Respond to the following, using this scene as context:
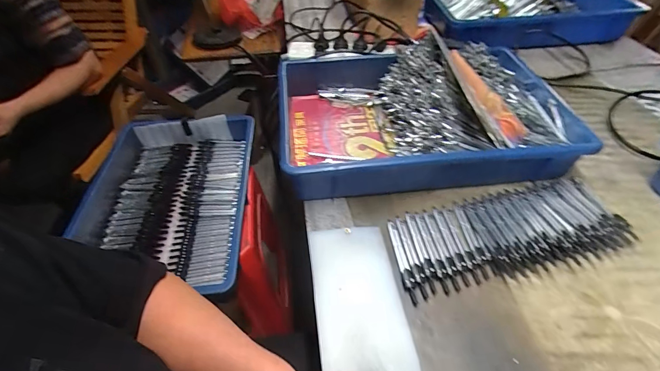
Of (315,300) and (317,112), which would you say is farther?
(317,112)

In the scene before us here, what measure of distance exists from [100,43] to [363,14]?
0.929 meters

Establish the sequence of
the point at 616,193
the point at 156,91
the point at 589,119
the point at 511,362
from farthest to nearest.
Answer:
the point at 156,91 → the point at 589,119 → the point at 616,193 → the point at 511,362

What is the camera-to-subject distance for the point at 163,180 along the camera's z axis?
2.226 feet

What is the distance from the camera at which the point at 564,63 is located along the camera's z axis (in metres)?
0.690

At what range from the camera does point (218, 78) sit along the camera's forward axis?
165.2 cm

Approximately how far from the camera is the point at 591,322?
0.359 m

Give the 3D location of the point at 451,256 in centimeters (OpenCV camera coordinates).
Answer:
(14.7, 8.6, 40.7)

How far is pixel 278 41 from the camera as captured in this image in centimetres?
99.7

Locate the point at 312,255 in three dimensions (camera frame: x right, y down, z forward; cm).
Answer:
(-2.1, 8.5, 40.7)

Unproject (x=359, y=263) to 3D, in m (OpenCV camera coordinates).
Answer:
(0.034, 0.093, 0.397)

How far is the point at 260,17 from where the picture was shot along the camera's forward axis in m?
1.018

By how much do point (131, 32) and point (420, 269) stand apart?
116.7 cm

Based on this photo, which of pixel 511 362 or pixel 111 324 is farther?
pixel 511 362

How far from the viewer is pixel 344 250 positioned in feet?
1.352

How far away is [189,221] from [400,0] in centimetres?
63.3

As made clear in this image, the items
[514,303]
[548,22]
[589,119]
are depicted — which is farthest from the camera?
[548,22]

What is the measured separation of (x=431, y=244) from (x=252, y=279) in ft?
1.248

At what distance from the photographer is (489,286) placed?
1.283 feet

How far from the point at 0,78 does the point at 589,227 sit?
1115 millimetres

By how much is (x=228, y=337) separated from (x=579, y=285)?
387 mm

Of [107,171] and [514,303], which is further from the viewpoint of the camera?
[107,171]

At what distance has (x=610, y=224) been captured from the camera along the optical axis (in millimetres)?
425
